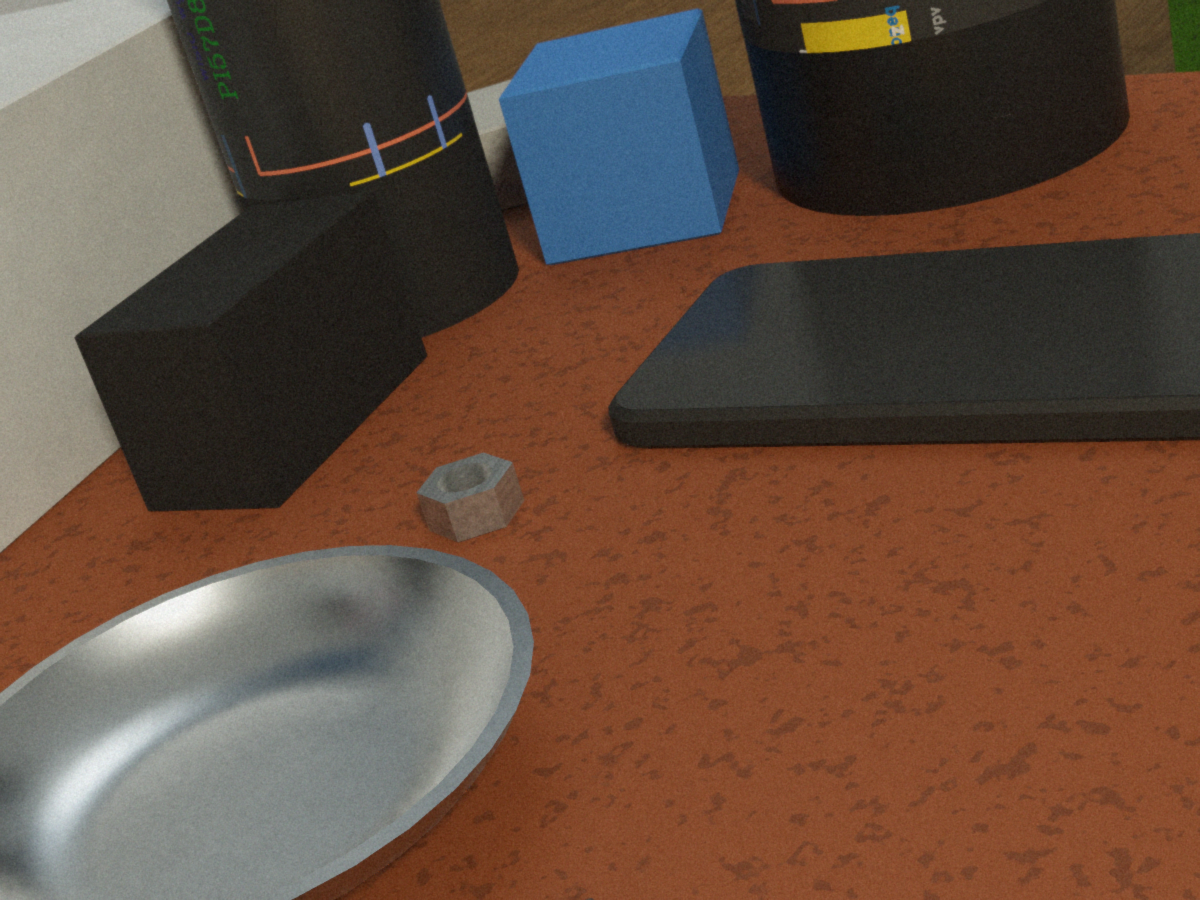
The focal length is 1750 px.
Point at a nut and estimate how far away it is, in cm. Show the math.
Pixel: (470, 497)
Edges: (423, 512), (518, 482)
Span in pixels = sqrt((518 - 423)**2 + (512 - 482)**2) = 100 px
True span ~ 1.8 cm
Distance from the camera = focal length * true span / span in pixels = 1750 * 1.8 / 100 = 31.5 cm
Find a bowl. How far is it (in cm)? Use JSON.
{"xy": [259, 729], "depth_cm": 27.2}
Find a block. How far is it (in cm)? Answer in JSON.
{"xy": [255, 354], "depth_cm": 34.6}
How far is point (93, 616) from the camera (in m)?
0.330
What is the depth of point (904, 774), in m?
0.229
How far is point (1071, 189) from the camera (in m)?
0.393
